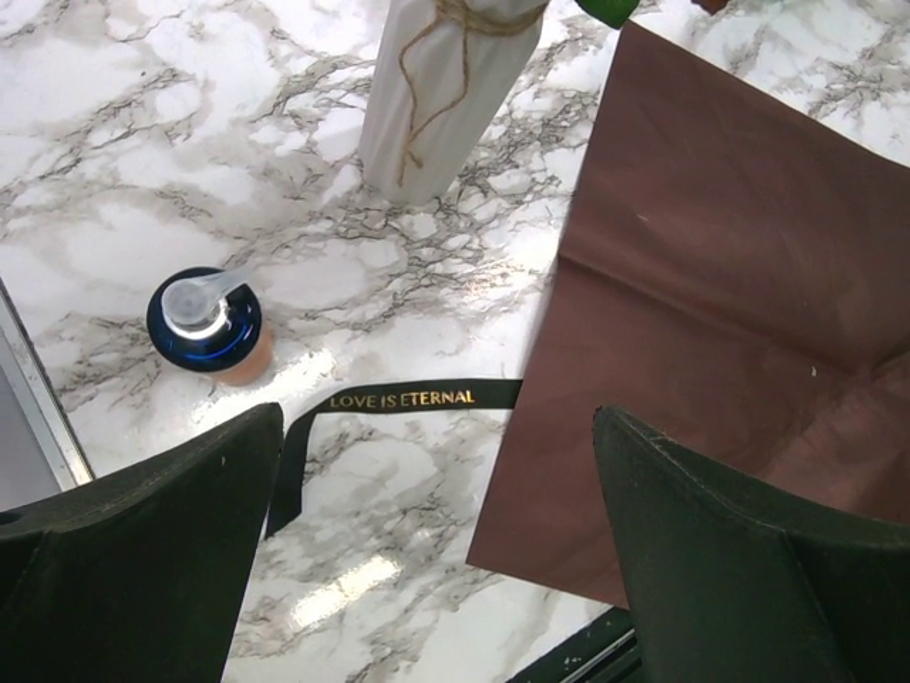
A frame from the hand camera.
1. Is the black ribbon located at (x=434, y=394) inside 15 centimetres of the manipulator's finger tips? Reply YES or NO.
NO
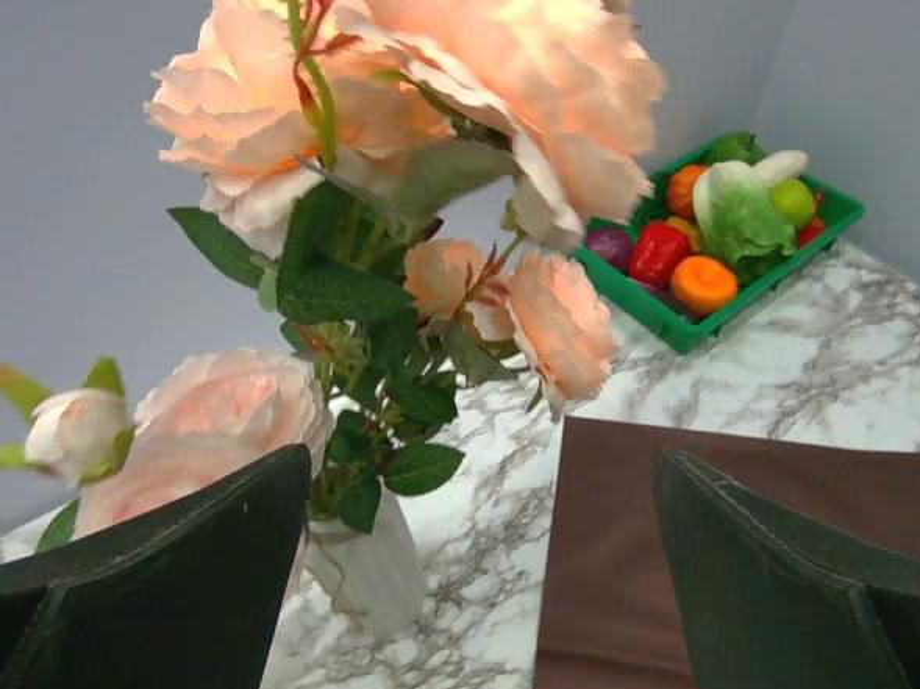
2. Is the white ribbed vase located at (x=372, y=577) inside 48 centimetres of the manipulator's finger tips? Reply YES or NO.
YES
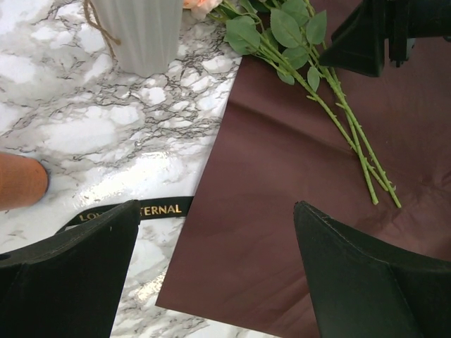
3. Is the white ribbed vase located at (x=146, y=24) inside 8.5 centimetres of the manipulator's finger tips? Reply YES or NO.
NO
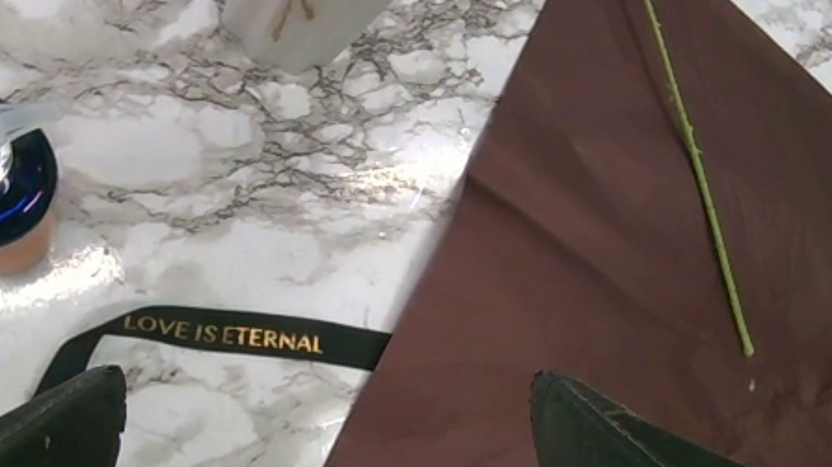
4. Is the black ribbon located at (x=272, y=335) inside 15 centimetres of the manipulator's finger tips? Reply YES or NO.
NO
